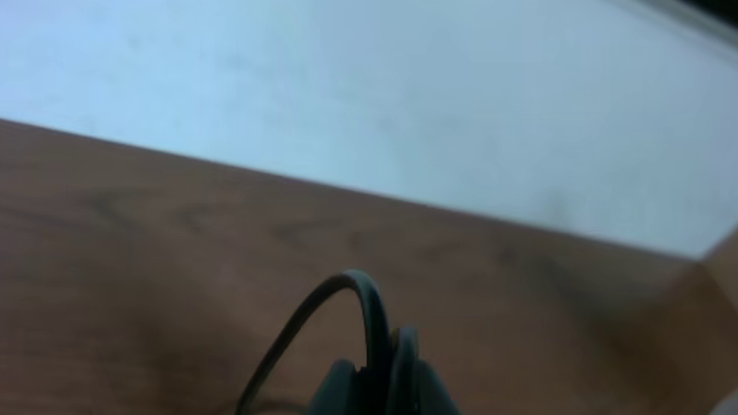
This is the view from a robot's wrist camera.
the spot at pixel 726,385/the spot at pixel 36,196 closer to camera: The spot at pixel 36,196
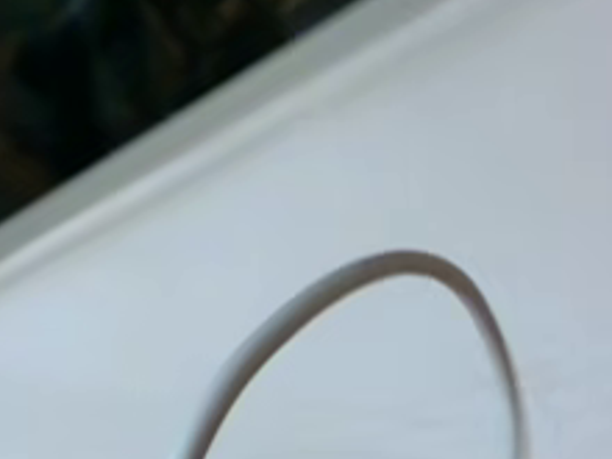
the spot at pixel 571,15/the spot at pixel 182,257 closer to camera: The spot at pixel 571,15
